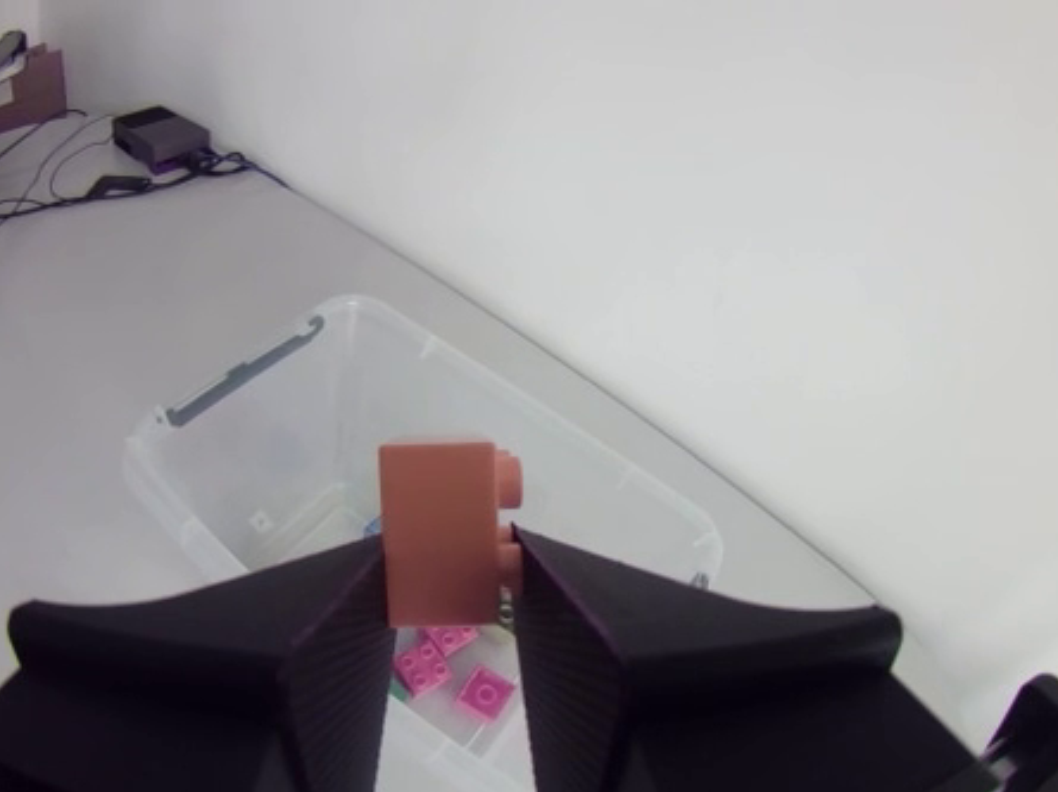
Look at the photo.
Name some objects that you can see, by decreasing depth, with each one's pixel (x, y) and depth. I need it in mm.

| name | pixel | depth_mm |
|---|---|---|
| small black box | [160, 139] | 753 |
| pink toy brick | [422, 667] | 337 |
| pink toy brick | [486, 693] | 333 |

